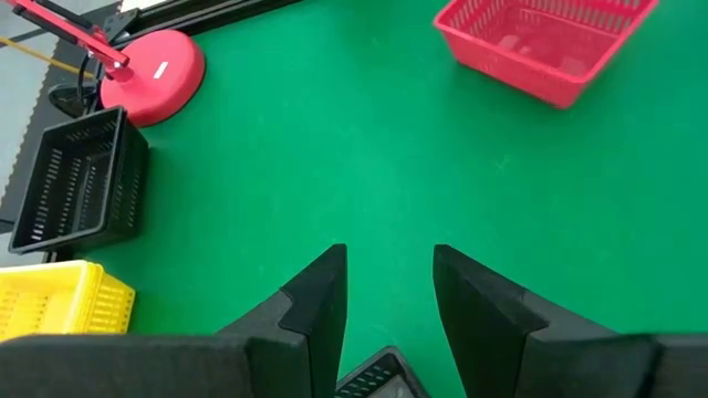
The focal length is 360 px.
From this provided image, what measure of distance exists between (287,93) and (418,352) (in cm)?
31.6

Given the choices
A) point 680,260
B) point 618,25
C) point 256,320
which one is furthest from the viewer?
point 618,25

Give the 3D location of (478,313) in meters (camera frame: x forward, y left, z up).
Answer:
(0.074, -0.025, -0.023)

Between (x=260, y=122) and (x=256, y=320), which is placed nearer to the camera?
(x=256, y=320)

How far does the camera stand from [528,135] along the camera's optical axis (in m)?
0.329

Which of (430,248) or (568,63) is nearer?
(430,248)

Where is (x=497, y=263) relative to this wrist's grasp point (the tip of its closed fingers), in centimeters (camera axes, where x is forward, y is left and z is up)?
(18.2, -10.4, -3.1)

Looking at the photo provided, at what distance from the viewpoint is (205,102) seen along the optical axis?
454 millimetres

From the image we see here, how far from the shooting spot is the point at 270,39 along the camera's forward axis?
47.0 cm

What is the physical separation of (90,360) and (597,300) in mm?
312

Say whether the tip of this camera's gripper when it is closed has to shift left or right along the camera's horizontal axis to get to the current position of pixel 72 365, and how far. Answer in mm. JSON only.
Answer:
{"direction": "left", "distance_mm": 39}

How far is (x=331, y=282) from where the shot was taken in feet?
0.262

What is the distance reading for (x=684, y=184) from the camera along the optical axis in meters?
0.280

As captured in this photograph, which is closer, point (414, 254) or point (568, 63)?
point (414, 254)

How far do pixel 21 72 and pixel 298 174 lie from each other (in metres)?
2.763

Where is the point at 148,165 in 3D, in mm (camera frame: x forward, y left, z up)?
(435, 254, 46)

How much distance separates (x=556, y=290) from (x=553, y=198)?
7.7 cm

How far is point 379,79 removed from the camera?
399mm

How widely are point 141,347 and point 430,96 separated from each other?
373 mm

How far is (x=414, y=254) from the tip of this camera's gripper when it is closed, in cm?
20.7

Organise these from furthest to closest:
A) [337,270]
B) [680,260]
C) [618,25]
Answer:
[618,25], [680,260], [337,270]

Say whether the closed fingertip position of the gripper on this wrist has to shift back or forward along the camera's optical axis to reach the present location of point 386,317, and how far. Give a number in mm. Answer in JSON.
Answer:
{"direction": "forward", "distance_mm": 186}

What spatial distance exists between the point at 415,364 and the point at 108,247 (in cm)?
35.5

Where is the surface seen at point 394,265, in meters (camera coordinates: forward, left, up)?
(0.312, -0.032, -0.055)

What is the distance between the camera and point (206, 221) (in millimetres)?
381

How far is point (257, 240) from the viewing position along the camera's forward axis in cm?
35.6

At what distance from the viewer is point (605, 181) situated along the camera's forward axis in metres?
0.295
